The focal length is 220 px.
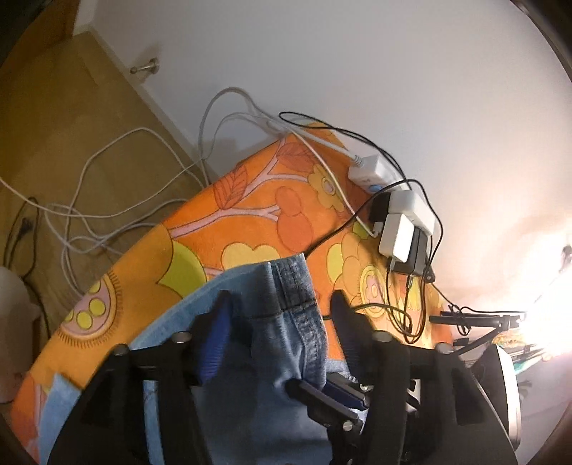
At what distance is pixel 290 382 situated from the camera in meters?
0.117

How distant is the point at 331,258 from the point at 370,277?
67 millimetres

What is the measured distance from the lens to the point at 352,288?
0.706 ft

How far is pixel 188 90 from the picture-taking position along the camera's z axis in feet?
1.232

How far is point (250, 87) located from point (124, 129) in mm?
365

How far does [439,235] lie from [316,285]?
26.3 cm

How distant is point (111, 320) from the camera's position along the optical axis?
0.095 m

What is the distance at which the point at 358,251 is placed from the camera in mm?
238

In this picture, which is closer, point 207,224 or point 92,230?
point 207,224

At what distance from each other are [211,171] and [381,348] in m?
0.524

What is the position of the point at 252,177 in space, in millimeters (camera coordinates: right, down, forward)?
(-26, -51, 188)

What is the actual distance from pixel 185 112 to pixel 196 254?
1.463ft

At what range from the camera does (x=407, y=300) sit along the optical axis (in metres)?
0.280

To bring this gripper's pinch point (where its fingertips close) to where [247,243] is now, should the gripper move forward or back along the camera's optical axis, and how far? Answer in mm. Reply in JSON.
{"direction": "forward", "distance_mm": 35}

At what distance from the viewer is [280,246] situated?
182 mm

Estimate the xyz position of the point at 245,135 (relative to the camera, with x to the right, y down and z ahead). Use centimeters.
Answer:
(-7.0, -19.4, 39.3)

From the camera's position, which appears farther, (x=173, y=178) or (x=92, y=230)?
(x=173, y=178)

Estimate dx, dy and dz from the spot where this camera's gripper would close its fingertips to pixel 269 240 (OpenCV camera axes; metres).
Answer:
(-0.010, -0.031, 0.046)

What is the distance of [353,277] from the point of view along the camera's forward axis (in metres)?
0.221

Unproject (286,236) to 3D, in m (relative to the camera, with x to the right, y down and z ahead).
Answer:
(0.004, 0.001, 0.188)

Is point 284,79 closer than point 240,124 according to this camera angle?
Yes

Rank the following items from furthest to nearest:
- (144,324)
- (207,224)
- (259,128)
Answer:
(259,128) → (207,224) → (144,324)

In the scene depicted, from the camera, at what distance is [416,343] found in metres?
0.269

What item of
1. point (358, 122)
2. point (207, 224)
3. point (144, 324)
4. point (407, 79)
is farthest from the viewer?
point (358, 122)

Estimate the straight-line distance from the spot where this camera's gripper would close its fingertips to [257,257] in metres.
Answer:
0.045

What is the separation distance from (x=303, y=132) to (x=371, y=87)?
0.121 metres

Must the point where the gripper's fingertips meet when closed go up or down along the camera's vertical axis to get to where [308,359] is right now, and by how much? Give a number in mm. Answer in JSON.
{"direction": "down", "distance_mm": 42}
